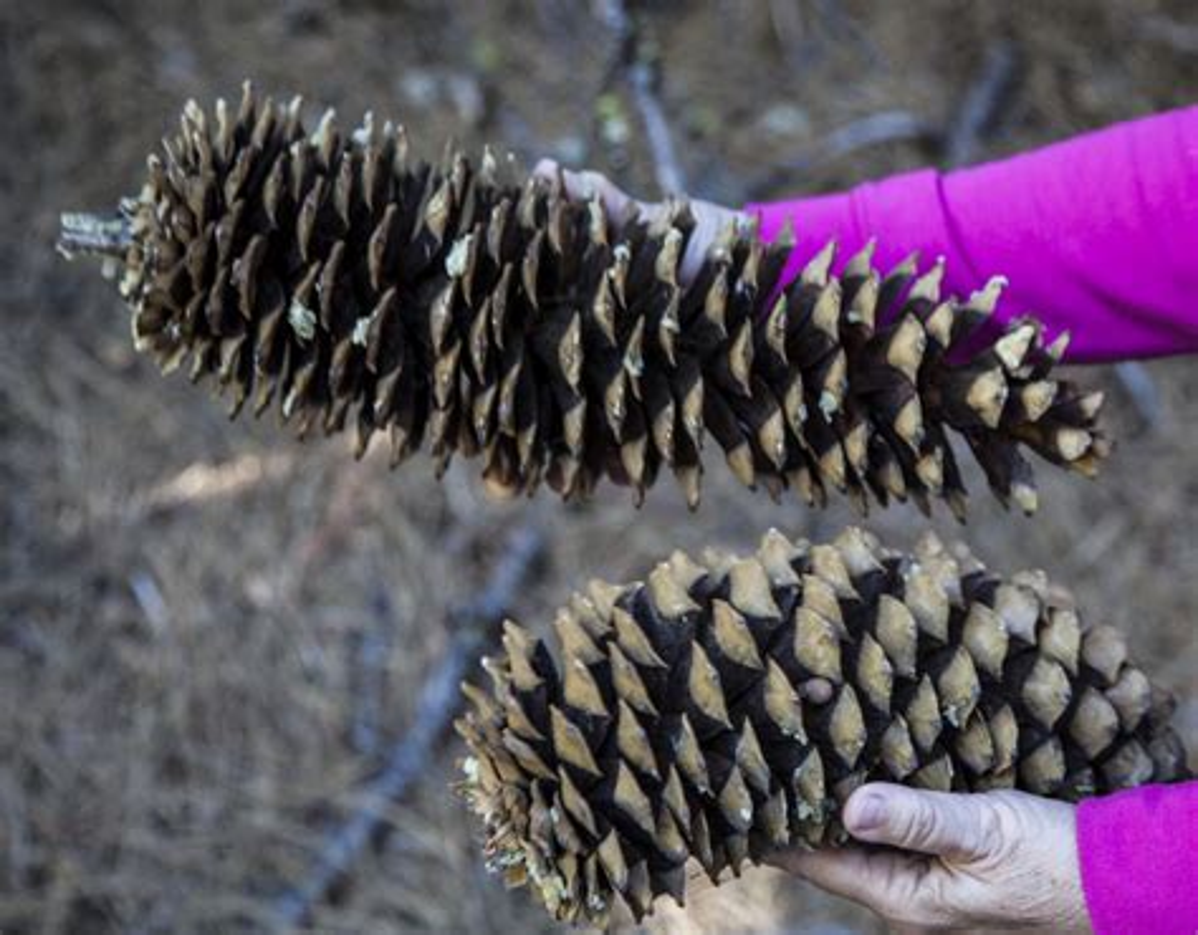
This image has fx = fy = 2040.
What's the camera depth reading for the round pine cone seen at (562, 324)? 77 centimetres.
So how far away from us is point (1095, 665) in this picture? 77 centimetres.
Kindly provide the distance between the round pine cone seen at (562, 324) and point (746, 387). 7 centimetres.
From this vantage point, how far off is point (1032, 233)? 85 centimetres.
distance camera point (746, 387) 76 centimetres.
